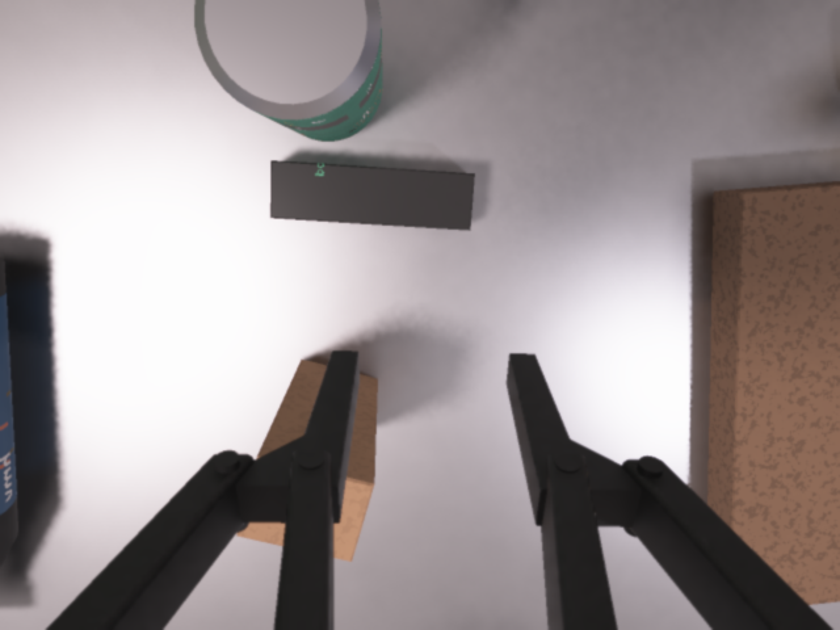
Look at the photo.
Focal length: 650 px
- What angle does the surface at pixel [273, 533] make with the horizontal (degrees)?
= 0
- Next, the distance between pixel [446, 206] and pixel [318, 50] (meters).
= 0.128
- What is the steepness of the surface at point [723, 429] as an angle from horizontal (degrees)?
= 90
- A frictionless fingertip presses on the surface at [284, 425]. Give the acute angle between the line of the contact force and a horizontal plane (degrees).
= 0
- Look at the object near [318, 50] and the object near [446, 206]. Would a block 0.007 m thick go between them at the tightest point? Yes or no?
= Yes.
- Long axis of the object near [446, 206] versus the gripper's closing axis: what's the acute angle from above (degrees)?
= 3
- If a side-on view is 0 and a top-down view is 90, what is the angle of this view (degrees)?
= 77
